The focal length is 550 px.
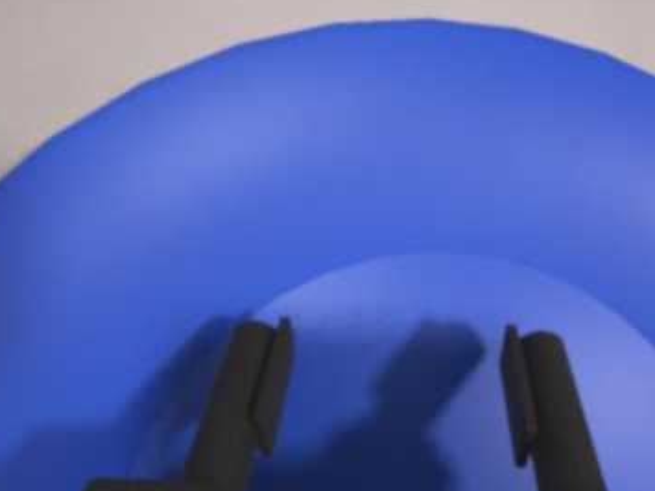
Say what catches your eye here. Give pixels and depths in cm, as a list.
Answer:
- plate (399,329): 13.3 cm

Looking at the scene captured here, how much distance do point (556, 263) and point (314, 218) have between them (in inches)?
2.47

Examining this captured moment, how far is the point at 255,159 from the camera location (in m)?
0.132

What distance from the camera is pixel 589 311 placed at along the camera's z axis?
134mm

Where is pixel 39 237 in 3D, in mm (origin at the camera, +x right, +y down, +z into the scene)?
(-61, -2, 126)

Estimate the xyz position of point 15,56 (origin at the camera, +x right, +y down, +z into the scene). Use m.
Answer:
(-0.077, -0.047, 0.149)

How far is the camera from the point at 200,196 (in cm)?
13.1

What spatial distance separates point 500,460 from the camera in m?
0.128

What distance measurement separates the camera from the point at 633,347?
0.133 metres

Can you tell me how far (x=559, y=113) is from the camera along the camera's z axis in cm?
13.3

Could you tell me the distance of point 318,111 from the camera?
133 millimetres

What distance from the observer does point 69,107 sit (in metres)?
0.147
